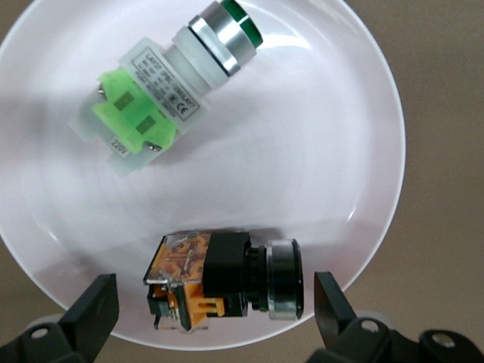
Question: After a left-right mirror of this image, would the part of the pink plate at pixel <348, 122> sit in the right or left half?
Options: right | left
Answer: left

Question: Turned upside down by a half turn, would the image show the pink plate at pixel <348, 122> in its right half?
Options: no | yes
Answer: no

